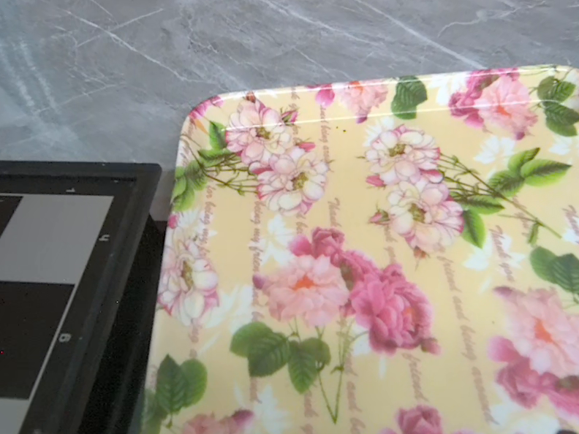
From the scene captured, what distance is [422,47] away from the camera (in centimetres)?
29.5

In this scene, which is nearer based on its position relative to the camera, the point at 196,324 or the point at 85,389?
the point at 85,389

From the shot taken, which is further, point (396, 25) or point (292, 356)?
point (396, 25)

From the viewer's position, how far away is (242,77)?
0.287 m

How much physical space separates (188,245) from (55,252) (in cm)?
5.1

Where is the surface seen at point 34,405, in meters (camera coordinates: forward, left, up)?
(0.143, 0.071, -0.049)

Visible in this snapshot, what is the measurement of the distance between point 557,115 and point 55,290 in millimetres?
239

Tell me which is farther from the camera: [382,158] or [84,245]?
[382,158]

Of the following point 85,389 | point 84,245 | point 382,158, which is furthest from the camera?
point 382,158

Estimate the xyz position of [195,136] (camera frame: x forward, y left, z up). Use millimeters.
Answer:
(245, 47, 38)

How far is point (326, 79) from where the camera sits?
0.923ft

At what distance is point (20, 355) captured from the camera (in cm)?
15.2

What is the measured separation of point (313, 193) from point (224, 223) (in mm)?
42

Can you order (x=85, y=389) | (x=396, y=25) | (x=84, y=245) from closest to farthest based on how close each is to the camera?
(x=85, y=389), (x=84, y=245), (x=396, y=25)

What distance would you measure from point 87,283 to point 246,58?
0.590 ft

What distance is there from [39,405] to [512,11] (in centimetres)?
32.7

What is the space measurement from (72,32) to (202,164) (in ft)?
0.544

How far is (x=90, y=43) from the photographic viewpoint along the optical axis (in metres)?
0.320

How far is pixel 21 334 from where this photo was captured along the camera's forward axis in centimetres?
15.6

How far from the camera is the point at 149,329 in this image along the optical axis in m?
0.182

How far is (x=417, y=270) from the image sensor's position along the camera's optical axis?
0.196 metres

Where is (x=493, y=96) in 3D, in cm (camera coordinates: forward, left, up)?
(25.5, -10.9, 6.1)

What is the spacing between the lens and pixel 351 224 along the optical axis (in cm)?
21.2
